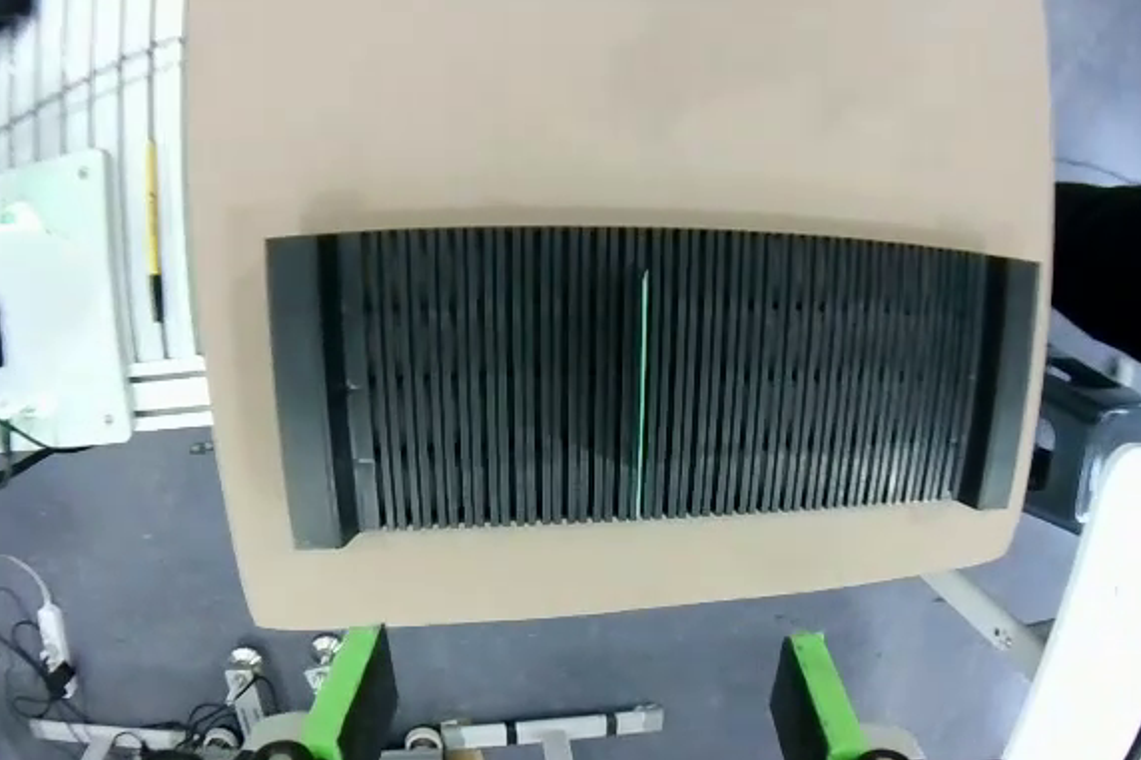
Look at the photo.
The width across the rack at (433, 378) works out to 17.7 cm.
